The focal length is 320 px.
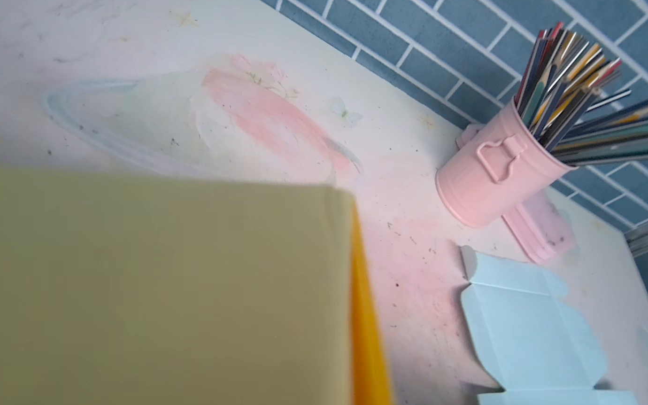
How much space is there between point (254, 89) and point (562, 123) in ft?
0.972

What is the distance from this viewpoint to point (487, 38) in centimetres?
45.7

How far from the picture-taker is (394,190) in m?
0.369

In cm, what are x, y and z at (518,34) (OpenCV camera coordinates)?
(25.9, -20.6, 44.6)

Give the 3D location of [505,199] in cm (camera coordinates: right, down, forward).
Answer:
(20.2, -0.1, 35.4)

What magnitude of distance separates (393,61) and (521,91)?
221mm

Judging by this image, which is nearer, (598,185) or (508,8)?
(508,8)

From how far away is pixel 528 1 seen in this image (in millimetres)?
421

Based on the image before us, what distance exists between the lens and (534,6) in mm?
423

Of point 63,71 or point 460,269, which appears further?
point 460,269

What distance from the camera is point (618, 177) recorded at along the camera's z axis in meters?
0.557

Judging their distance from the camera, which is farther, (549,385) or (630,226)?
(630,226)

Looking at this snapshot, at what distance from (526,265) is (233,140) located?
1.252 ft

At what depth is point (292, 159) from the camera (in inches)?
12.80

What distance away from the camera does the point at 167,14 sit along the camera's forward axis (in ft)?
1.182

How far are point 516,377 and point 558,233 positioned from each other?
216 mm

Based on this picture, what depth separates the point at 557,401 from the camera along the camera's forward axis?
298 mm

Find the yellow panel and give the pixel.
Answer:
[112,335]
